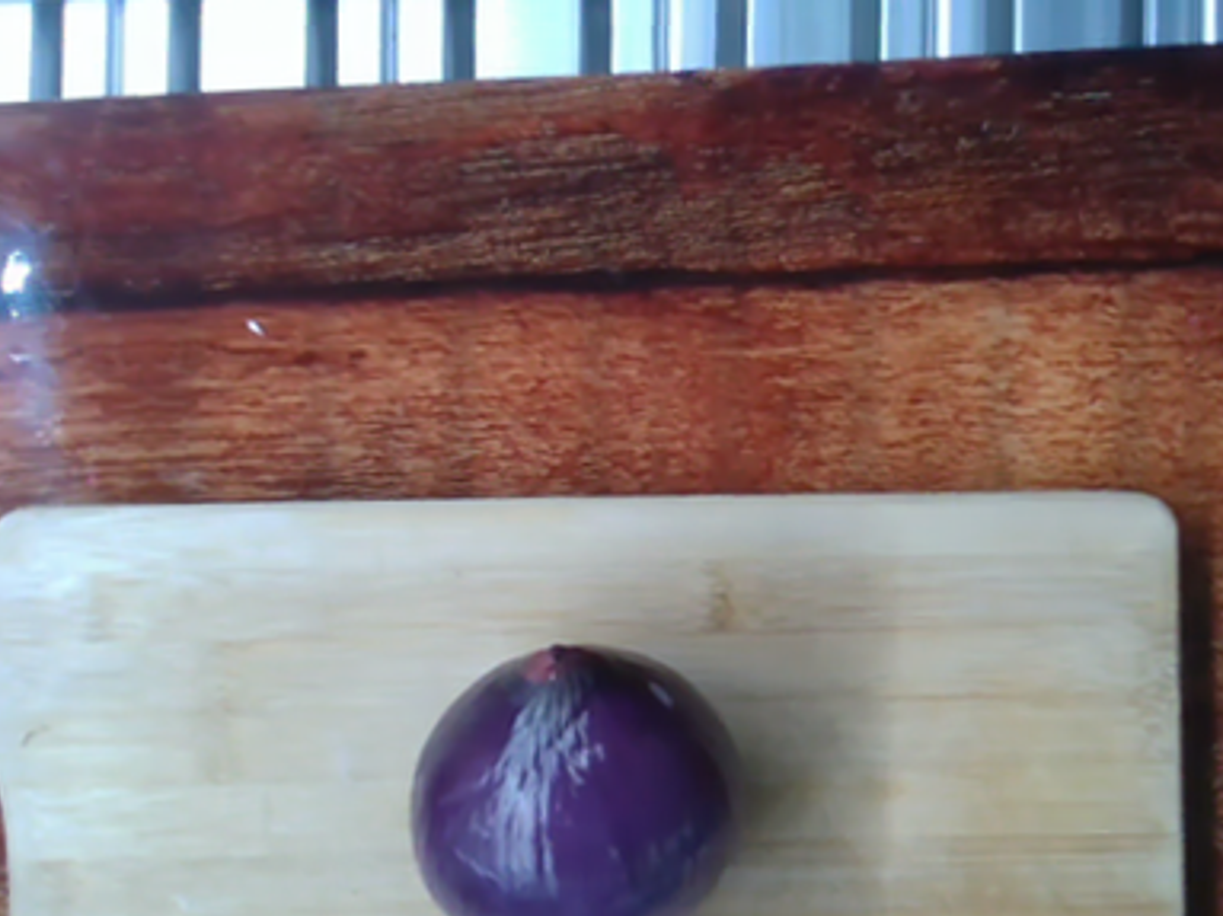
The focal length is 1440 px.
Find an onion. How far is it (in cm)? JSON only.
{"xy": [576, 796], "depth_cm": 33.9}
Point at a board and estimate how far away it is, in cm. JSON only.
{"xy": [981, 703], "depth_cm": 41.2}
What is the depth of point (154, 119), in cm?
42.4
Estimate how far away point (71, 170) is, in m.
0.423
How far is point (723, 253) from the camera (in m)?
0.428
